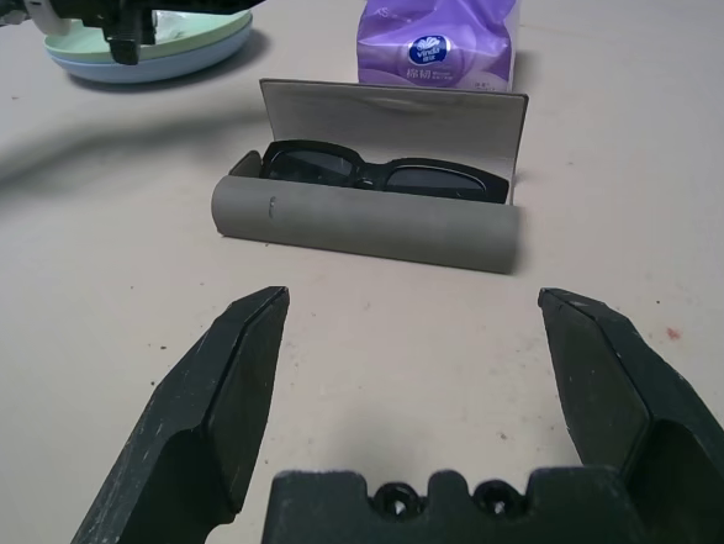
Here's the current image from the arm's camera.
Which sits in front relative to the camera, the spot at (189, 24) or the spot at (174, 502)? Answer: The spot at (174, 502).
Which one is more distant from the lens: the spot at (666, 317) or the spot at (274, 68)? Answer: The spot at (274, 68).
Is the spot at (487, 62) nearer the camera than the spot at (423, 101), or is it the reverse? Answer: The spot at (423, 101).
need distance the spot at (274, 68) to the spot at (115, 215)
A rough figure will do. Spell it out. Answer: Twenty-three centimetres.
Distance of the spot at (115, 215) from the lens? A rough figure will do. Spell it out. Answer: Twenty-eight centimetres.
